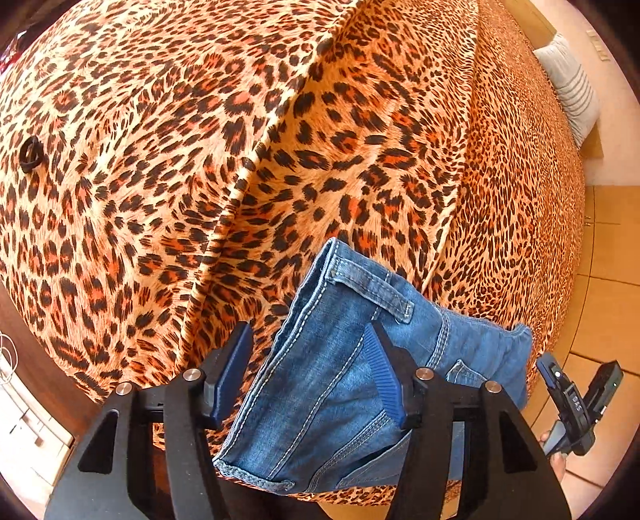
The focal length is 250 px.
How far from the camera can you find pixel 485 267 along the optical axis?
200 mm

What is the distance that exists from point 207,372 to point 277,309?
0.212ft

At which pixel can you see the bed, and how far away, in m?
(279, 159), 0.128 m

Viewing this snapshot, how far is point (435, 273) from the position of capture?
0.173 meters

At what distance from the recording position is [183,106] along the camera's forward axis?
0.109m

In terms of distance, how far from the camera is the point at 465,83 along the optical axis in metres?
0.183

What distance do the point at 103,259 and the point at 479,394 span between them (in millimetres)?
188

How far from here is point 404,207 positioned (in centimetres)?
15.9

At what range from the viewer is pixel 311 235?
139 millimetres

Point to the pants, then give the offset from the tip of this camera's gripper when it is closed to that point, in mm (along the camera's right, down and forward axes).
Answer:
(320, 384), offset (5, 28, -13)

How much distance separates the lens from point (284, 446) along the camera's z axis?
0.363ft

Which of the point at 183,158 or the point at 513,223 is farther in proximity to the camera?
the point at 513,223

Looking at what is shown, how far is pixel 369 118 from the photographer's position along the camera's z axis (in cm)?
14.5

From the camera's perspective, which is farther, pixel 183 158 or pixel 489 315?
pixel 489 315

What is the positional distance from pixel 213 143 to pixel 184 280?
0.076m

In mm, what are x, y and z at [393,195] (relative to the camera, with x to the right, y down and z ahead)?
(55, -46, 155)

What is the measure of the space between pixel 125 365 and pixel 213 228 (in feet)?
0.335

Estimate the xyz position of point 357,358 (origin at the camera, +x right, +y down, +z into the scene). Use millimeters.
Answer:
(24, 49, 120)

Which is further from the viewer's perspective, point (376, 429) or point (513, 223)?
point (513, 223)
